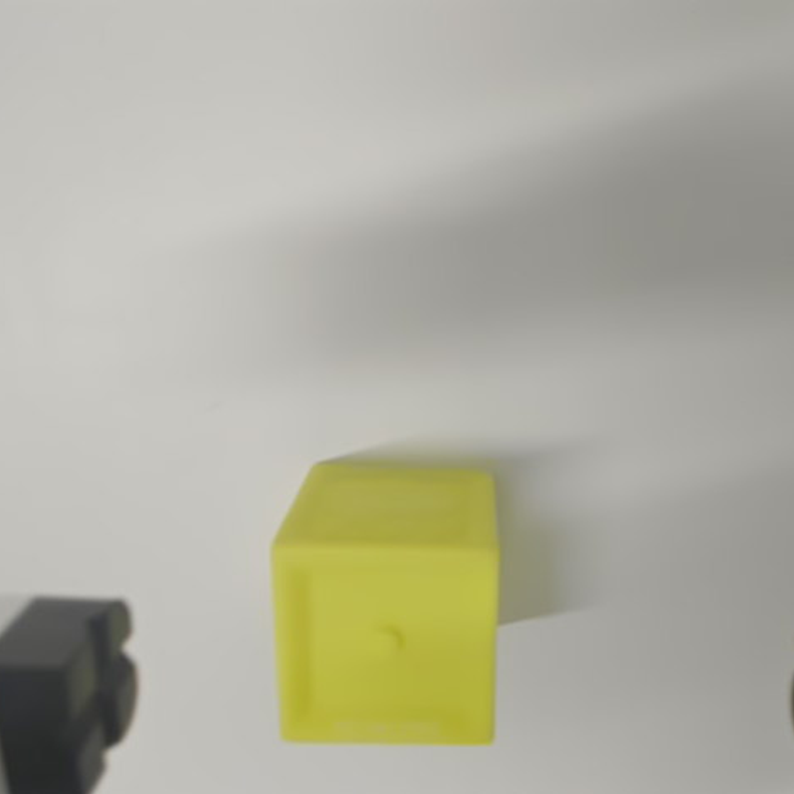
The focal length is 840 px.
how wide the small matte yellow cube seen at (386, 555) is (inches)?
My estimate is 2.0 inches.
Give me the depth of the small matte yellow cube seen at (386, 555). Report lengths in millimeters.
Somewhere near 195 millimeters.
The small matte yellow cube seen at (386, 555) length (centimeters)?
around 7.4 centimeters
